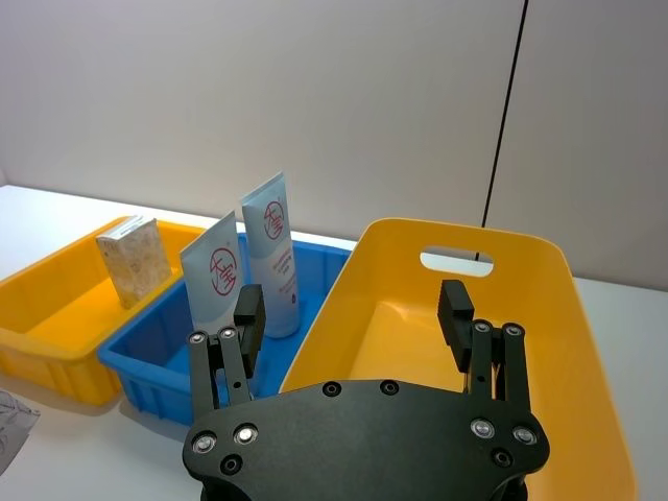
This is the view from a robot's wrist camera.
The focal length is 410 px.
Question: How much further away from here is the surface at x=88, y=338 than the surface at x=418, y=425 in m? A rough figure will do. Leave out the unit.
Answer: 0.35

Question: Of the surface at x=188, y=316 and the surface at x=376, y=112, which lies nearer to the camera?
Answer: surface at x=188, y=316

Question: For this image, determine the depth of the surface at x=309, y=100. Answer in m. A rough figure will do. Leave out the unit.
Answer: 0.59

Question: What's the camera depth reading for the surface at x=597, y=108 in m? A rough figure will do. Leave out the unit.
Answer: 0.49

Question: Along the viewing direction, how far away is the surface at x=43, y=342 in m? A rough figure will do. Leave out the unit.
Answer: 0.36

